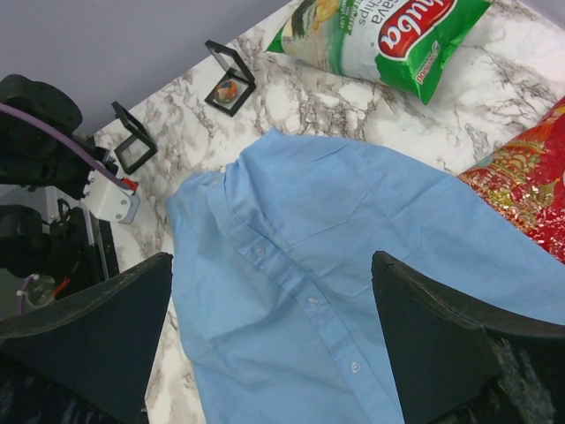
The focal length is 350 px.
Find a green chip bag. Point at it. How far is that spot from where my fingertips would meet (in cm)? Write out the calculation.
Where the fingertips would meet: pixel (270, 259), depth ≈ 14.9 cm
Green chip bag: pixel (399, 43), depth ≈ 41.9 cm
Ahead = object depth − fingertip depth = 41.9 − 14.9 = 27.0 cm
Right of the fingertips ≈ 14.6 cm
Down from the fingertips ≈ -22.7 cm
Total distance = √(ahead² + right² + down²) = √(27.0² + 14.6² + (-22.7)²) = 38.2 cm
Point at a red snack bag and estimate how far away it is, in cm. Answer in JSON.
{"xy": [518, 180], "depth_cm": 35.6}
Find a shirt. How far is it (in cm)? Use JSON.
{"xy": [279, 234], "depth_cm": 33.9}
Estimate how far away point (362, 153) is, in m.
0.354
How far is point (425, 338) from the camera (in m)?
0.091
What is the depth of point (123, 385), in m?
0.103
